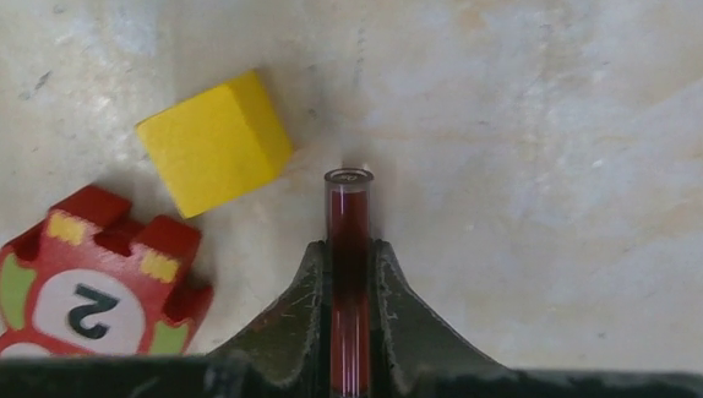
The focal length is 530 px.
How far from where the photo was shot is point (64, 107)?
14.6cm

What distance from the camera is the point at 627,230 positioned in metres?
0.148

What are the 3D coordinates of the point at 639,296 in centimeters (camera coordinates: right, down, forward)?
(8.6, 2.9, 15.4)

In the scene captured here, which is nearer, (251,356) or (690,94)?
(251,356)

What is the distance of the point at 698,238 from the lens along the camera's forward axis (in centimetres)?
14.7

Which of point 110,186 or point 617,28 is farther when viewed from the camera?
point 110,186

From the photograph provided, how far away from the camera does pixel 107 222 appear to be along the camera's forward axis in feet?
0.465

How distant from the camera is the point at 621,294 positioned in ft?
0.507

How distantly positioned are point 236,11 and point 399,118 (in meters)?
0.050

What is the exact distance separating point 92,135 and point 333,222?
7.2 centimetres

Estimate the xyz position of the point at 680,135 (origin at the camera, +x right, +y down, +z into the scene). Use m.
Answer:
(0.089, -0.017, 0.138)

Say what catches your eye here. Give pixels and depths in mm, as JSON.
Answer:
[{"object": "thin dark red makeup stick", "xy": [348, 212], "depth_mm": 136}, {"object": "yellow cube", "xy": [214, 140], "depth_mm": 121}]

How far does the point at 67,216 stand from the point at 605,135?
14.2cm

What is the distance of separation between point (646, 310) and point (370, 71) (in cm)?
10.8

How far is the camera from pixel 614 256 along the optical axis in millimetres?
151

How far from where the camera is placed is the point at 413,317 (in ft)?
0.302

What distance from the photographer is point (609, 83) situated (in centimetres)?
13.5
